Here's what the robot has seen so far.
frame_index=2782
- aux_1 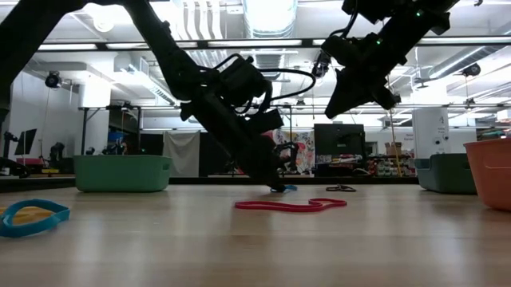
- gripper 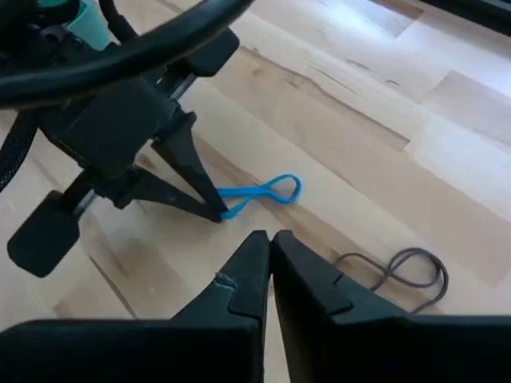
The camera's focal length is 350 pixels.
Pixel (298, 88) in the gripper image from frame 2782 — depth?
11.7 in
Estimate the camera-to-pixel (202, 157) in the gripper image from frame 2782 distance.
11.2 in
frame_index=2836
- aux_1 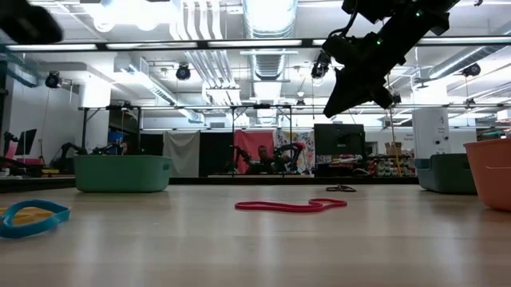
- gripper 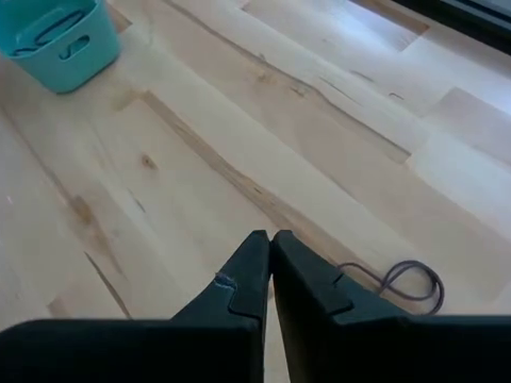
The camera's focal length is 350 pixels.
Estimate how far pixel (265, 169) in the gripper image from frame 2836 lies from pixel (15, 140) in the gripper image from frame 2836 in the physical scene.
9.9 in
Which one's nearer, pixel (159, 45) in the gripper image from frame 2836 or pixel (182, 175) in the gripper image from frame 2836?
pixel (182, 175) in the gripper image from frame 2836
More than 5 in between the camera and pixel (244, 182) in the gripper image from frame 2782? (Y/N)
Y
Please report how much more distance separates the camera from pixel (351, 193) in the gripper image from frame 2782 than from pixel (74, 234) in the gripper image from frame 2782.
2.5 in
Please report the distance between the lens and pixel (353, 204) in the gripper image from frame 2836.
10.0 in
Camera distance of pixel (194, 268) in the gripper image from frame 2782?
9.7 in
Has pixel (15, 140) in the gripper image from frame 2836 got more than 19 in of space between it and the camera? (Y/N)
N
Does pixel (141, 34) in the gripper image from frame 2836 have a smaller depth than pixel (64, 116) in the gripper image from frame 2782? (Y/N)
N
